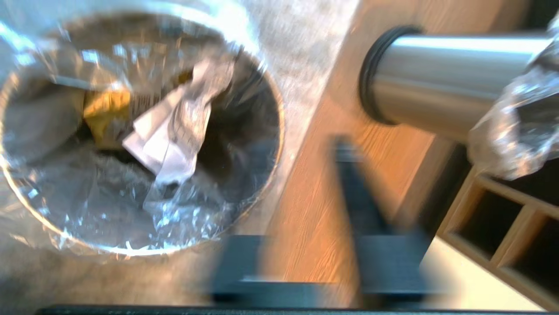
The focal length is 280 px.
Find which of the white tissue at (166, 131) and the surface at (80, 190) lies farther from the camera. white tissue at (166, 131)
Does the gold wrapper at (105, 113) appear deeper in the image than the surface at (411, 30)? Nope.
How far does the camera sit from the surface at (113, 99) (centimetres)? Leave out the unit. 31
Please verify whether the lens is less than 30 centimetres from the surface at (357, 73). Nope.
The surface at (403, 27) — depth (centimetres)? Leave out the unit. 62
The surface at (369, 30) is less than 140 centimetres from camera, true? Yep.
